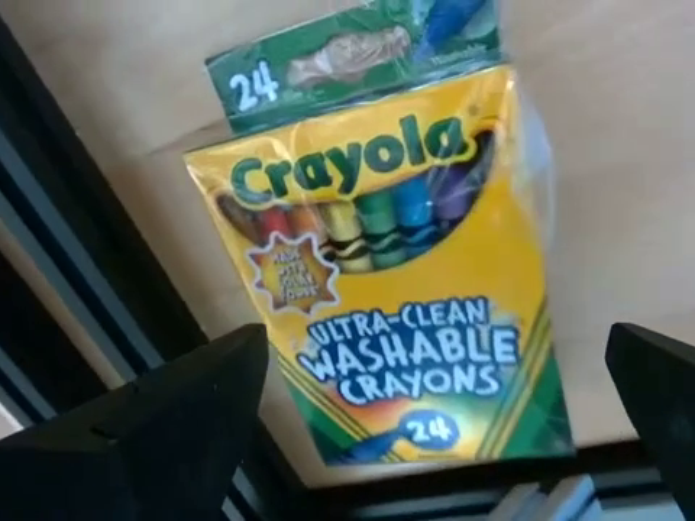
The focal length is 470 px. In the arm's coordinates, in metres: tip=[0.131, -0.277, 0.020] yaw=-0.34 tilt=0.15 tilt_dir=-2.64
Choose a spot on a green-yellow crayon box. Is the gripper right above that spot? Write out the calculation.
Green-yellow crayon box: at (397, 275)
Going straight down, the gripper lands at: (430, 332)
Gap right in the image ≈ -0.008 m
Gap up in the image ≈ 0.015 m
Image right, in the arm's axes = (cos(yaw), sin(yaw)) = (cos(-0.34), sin(-0.34)) = (0.943, -0.333)
Image up, in the arm's axes = (-sin(yaw), cos(yaw)) = (0.333, 0.943)
Move = gap right × image right + gap up × image up = -0.008 × (0.943, -0.333) + 0.015 × (0.333, 0.943) = (-0.003, 0.017) m
Target = tip + move = (0.131, -0.277) + (-0.003, 0.017) = (0.128, -0.260) m
Length of the move = √((-0.003)² + 0.017²) = 0.017 m
Lined up (within 0.02 m)? 0.017 < 0.02, so yes
